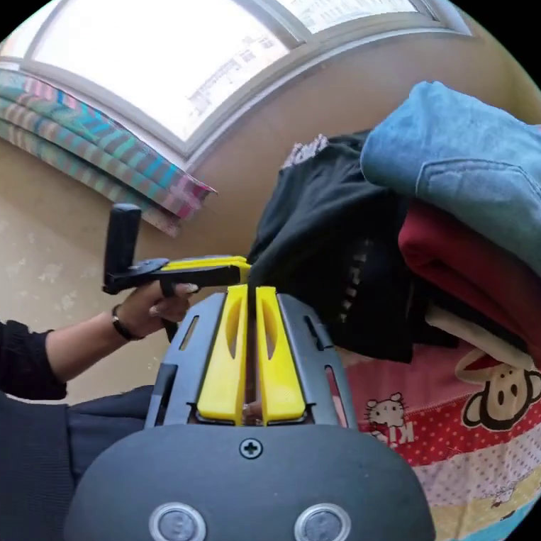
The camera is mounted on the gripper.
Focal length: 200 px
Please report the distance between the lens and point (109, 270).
20.2cm.
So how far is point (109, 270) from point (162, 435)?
24.4cm.
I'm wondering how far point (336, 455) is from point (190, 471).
3.9cm.
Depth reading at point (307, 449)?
3.9cm.
